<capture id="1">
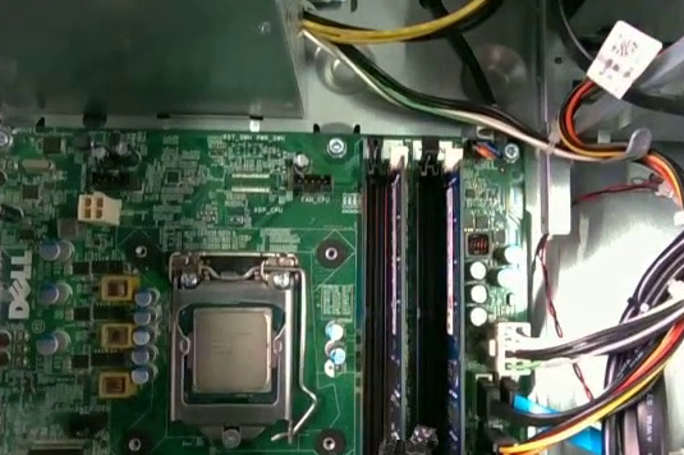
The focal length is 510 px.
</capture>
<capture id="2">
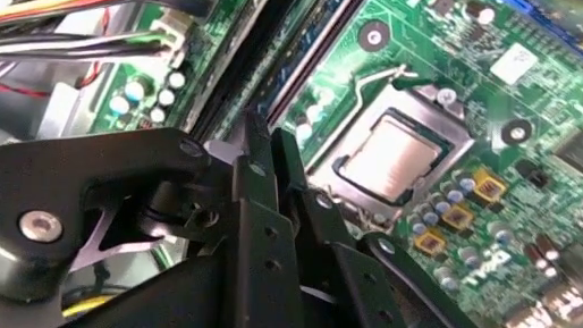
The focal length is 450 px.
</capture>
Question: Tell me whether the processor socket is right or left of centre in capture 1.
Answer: left

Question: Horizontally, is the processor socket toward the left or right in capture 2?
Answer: right

